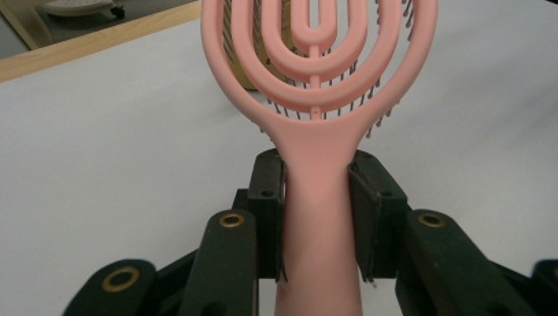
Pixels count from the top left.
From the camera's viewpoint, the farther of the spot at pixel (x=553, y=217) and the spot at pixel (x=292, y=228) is the spot at pixel (x=553, y=217).
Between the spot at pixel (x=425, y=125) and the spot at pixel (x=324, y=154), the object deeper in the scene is the spot at pixel (x=425, y=125).
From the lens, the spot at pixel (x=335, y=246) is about 3.0 inches away.
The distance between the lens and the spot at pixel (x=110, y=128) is 10.6 inches.
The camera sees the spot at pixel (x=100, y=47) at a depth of 15.3 inches.
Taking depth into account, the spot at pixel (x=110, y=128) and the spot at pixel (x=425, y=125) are 11.0 inches apart.
